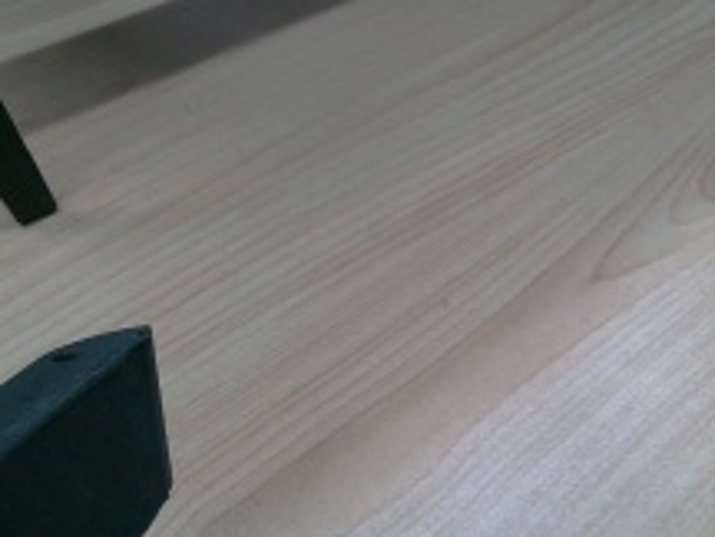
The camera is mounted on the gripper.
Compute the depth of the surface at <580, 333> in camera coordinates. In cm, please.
13 cm

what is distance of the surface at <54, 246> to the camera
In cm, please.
18 cm

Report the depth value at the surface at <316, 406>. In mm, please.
130 mm

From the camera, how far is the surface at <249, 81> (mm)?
241 mm

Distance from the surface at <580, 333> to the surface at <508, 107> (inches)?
4 in

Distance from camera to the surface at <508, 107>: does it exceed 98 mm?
yes

